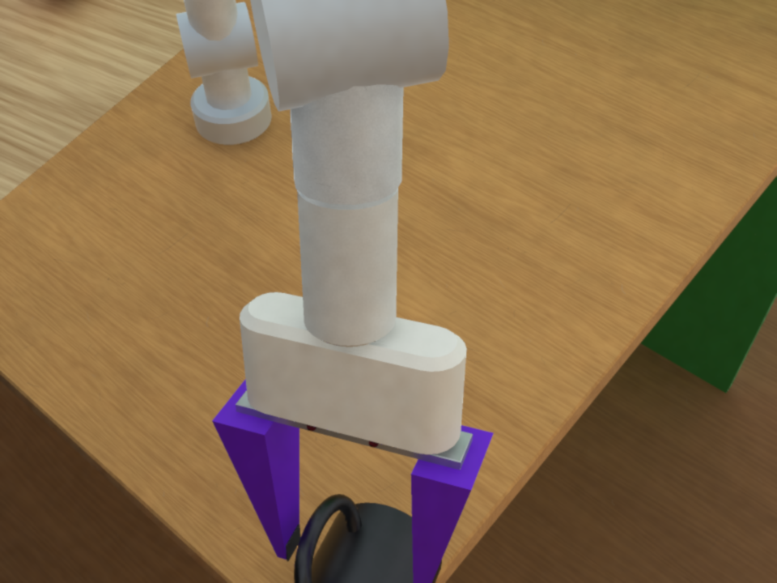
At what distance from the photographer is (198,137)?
0.919 metres

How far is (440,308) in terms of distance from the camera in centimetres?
77.0

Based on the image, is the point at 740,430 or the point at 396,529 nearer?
the point at 396,529

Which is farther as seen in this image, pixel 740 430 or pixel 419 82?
pixel 740 430

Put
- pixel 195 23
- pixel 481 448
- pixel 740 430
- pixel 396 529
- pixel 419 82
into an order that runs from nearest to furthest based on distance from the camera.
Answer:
1. pixel 419 82
2. pixel 481 448
3. pixel 396 529
4. pixel 195 23
5. pixel 740 430

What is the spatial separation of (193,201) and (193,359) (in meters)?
0.189

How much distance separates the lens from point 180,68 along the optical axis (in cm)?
99.3

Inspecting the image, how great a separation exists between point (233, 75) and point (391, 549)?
51.3cm

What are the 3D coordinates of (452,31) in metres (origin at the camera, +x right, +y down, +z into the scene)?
(0.075, -0.301, 1.026)

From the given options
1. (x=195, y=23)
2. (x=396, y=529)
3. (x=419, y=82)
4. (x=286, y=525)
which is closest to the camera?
(x=419, y=82)

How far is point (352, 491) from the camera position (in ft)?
2.174

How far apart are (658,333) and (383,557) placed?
4.321ft

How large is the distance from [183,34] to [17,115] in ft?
0.814

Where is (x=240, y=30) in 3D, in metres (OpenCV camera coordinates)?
(-0.138, -0.244, 0.828)

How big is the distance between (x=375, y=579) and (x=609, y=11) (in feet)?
2.525

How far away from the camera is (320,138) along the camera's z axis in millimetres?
350

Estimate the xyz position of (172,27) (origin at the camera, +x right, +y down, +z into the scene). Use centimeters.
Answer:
(-25.4, -31.1, 104.3)

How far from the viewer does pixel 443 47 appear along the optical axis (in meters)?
0.331

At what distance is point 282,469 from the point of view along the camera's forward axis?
0.490m

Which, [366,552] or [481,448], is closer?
[481,448]

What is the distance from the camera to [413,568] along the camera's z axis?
48.3 cm

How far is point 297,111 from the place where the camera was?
1.158ft

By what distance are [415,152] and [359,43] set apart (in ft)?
1.897
